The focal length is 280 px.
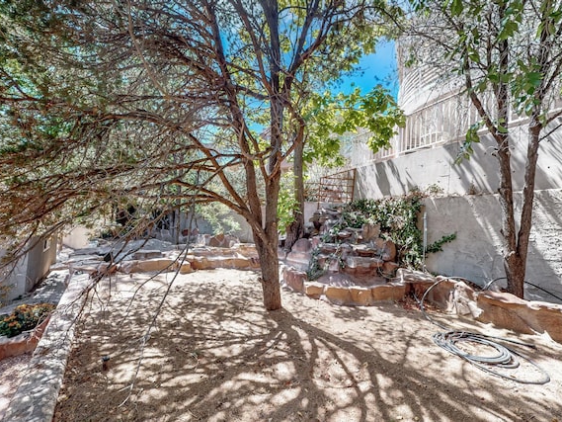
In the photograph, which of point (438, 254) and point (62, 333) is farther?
point (438, 254)

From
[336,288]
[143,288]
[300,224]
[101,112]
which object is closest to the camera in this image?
[101,112]

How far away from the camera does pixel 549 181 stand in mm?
3811

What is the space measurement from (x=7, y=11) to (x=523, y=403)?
4764 mm

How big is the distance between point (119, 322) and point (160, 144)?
2.41m

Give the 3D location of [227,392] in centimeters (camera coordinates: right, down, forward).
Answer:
(-41, 140, 214)

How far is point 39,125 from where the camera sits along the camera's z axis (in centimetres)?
237

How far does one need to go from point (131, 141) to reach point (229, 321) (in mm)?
2398

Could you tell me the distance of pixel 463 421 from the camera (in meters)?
1.78

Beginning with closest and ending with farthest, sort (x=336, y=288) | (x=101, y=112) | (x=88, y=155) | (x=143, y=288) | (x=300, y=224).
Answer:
(x=101, y=112) < (x=88, y=155) < (x=336, y=288) < (x=143, y=288) < (x=300, y=224)

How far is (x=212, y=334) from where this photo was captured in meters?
3.17

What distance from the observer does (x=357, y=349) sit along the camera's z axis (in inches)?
110

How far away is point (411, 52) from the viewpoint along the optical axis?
408 cm

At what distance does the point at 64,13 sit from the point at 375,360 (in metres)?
4.20

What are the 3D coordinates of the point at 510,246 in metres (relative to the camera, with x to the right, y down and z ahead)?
(3.03, 0.47, 3.58)

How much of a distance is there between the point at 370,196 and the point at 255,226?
4.78 metres

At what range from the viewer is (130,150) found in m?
3.05

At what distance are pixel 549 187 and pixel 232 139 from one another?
4.62 metres

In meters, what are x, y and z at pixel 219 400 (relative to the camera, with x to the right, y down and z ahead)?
(-0.45, 1.40, 2.04)

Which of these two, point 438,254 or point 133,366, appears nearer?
point 133,366

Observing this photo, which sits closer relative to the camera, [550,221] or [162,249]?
[550,221]

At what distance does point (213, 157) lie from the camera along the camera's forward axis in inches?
126

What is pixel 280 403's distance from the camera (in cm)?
200
